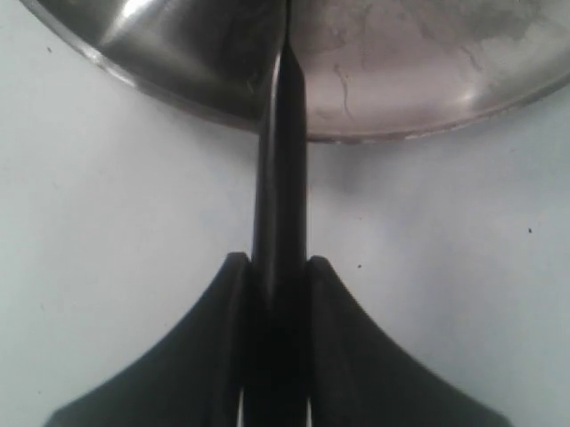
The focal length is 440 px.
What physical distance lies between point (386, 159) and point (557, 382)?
9.7 cm

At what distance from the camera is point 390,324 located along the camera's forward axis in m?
0.16

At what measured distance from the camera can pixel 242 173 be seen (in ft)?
0.54

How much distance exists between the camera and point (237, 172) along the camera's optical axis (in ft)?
0.54

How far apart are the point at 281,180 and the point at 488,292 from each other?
95mm

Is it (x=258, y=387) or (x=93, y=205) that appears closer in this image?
(x=258, y=387)

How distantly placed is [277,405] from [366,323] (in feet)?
0.11

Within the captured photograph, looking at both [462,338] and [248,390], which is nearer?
[248,390]

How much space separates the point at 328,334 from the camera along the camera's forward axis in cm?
8.0

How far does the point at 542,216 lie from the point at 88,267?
165 mm

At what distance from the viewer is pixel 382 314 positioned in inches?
6.19

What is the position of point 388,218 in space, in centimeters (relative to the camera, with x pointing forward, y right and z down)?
(16.1, 3.9, 0.9)

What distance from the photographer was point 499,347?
15.5 cm

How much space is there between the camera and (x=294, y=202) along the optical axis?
0.363 ft

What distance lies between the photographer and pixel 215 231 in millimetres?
161

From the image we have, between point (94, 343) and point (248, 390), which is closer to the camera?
point (248, 390)

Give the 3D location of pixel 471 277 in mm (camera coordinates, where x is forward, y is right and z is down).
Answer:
(158, 67, 30)

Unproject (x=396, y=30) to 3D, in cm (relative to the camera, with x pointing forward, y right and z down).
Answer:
(15.0, 3.8, -5.5)

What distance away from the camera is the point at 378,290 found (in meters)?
0.16

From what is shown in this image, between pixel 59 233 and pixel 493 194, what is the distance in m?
0.16

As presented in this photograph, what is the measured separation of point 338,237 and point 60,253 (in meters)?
0.10
